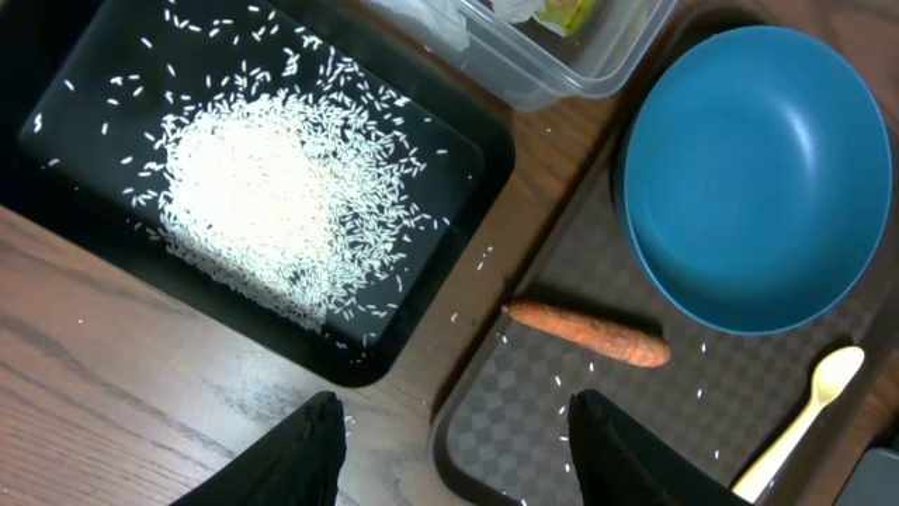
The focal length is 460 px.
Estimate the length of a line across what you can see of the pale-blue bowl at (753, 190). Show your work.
True span ≈ 20.1 cm
Edge pixels: (691, 313), (825, 45)
Apparent span = √((825 - 691)² + (313 - 45)²) = 300 px
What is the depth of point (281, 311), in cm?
29.9
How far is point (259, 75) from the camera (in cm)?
28.7
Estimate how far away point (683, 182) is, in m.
0.340
